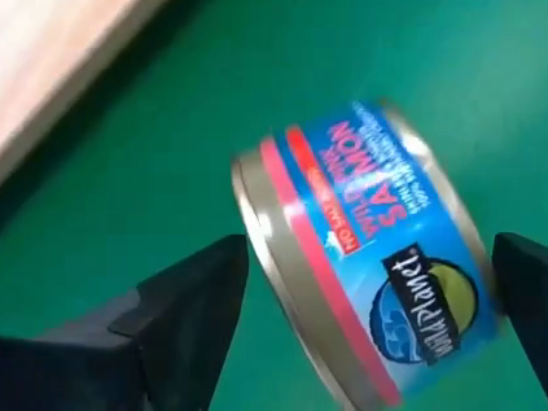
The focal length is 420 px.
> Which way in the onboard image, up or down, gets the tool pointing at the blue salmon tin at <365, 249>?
up
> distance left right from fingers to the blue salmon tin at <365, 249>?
left 0.4 cm
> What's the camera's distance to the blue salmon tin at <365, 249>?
8.3 cm
